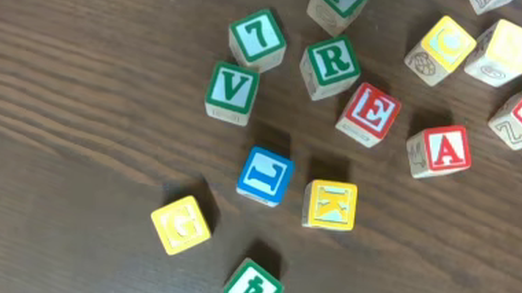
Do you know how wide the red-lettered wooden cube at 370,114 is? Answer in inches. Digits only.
1.3
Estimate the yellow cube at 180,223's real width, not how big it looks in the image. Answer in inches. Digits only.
1.1
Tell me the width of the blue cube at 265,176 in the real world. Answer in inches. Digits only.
1.2
